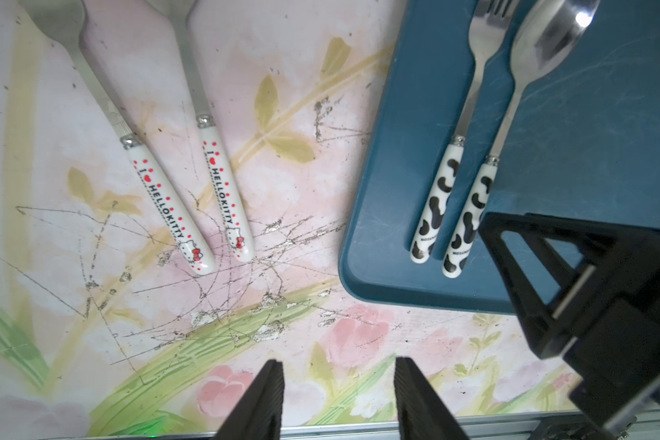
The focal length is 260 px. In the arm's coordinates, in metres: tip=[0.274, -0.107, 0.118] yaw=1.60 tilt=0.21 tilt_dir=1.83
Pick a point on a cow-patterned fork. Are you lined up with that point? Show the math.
Cow-patterned fork: pixel (492, 16)
Going straight down, the gripper lands at: (310, 239)
Gap right in the image ≈ 0.105 m
Gap up in the image ≈ 0.125 m
Image right, in the arm's axes = (cos(yaw), sin(yaw)) = (cos(1.60), sin(1.60)) = (-0.029, 1.000)
Image up, in the arm's axes = (-sin(yaw), cos(yaw)) = (-1.000, -0.029)
Move = gap right * image right + gap up * image up = 0.105 * (-0.029, 1.000) + 0.125 * (-1.000, -0.029) = (-0.128, 0.101) m
Target = tip + move = (0.274, -0.107) + (-0.128, 0.101) = (0.146, -0.006) m
Length of the move = sqrt((-0.128)^2 + 0.101^2) = 0.163 m
Lined up (within 0.02 m)? 0.163 >= 0.02, so no
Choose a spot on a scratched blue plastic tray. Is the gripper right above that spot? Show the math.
Scratched blue plastic tray: pixel (608, 155)
Going straight down, the gripper lands at: (310, 239)
Gap right in the image ≈ 0.229 m
Gap up in the image ≈ 0.050 m
Image right, in the arm's axes = (cos(yaw), sin(yaw)) = (cos(1.60), sin(1.60)) = (-0.029, 1.000)
Image up, in the arm's axes = (-sin(yaw), cos(yaw)) = (-1.000, -0.029)
Move = gap right * image right + gap up * image up = 0.229 * (-0.029, 1.000) + 0.050 * (-1.000, -0.029) = (-0.057, 0.228) m
Target = tip + move = (0.274, -0.107) + (-0.057, 0.228) = (0.217, 0.121) m
Length of the move = sqrt((-0.057)^2 + 0.228^2) = 0.235 m
Lined up (within 0.02 m)? 0.235 >= 0.02, so no
